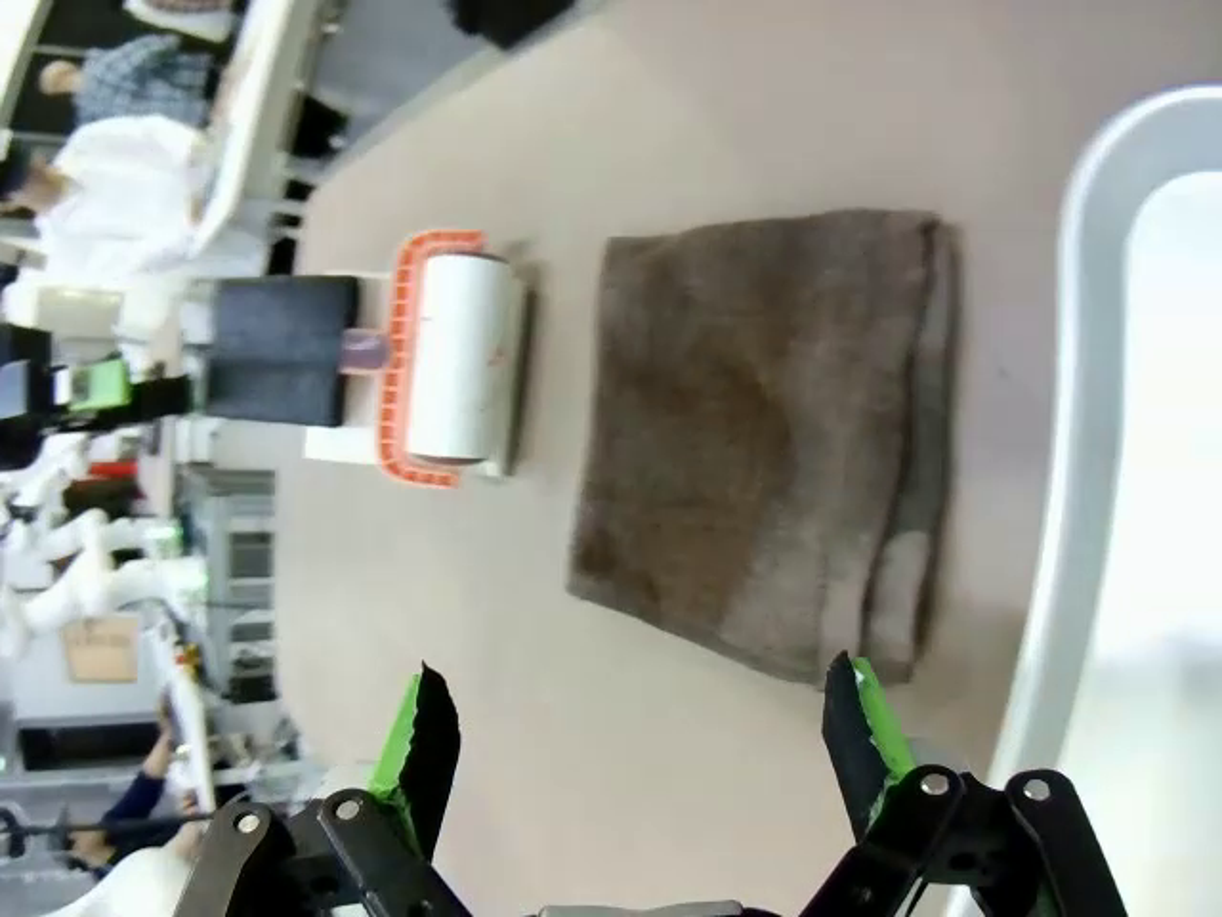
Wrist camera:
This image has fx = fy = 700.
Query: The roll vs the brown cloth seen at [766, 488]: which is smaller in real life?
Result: roll
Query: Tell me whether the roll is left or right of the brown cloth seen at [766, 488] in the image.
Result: left
